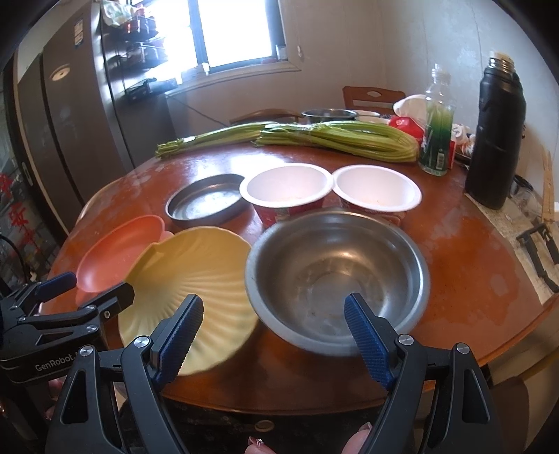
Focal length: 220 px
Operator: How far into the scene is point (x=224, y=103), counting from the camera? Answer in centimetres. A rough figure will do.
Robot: ~120 cm
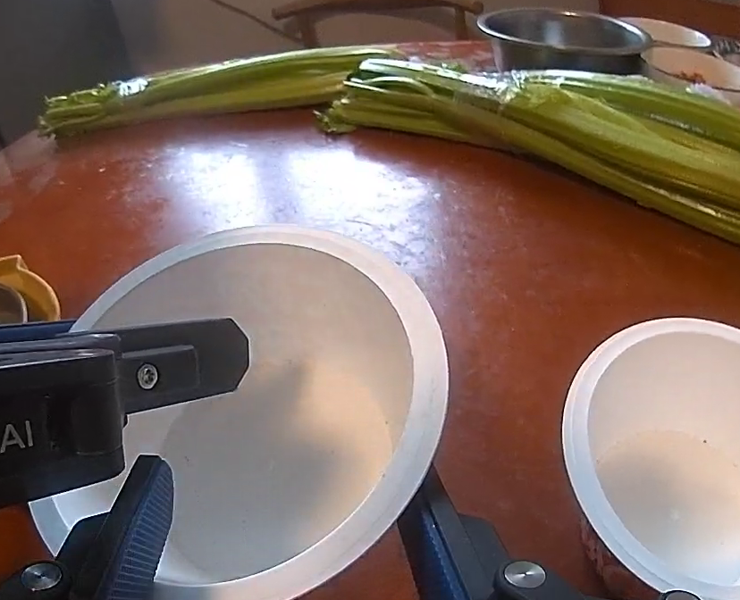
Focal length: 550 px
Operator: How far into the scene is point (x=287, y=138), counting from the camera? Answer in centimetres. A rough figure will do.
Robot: ~45 cm
